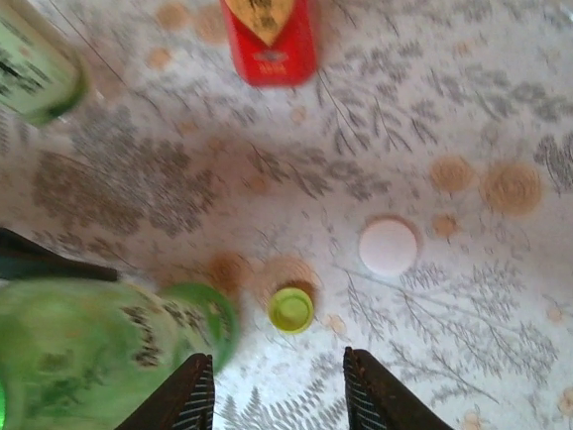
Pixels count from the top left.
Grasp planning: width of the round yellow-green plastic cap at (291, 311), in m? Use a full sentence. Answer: From the image, the width of the round yellow-green plastic cap at (291, 311) is estimated at 0.031 metres.
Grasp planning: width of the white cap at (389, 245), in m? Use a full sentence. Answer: From the image, the width of the white cap at (389, 245) is estimated at 0.039 metres.
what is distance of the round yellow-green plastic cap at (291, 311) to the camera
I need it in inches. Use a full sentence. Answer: The round yellow-green plastic cap at (291, 311) sits 10.6 inches from the camera.
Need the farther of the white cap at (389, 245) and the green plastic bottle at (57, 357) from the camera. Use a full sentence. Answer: As for the white cap at (389, 245) and the green plastic bottle at (57, 357), the farther away is the white cap.
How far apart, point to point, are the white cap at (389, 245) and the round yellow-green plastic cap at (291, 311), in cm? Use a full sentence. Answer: The direct distance between the white cap at (389, 245) and the round yellow-green plastic cap at (291, 311) works out to 8.0 centimetres.
